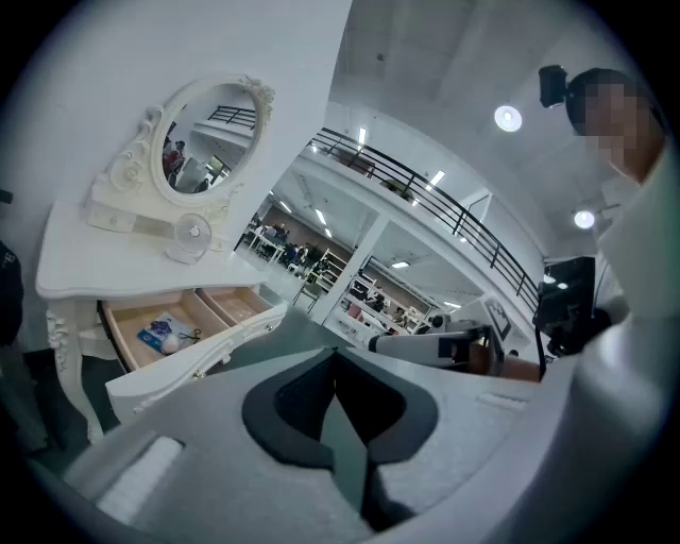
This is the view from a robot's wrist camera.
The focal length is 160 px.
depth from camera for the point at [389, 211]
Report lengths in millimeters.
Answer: The camera is 2888 mm from the point at [389, 211].
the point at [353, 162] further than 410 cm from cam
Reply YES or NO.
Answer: NO
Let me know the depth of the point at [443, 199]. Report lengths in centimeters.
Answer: Approximately 321.0 cm.
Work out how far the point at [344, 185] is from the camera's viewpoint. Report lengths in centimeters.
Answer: About 291.6 cm.
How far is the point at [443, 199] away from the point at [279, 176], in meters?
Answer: ~3.734 m
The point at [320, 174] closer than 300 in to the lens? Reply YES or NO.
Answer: YES
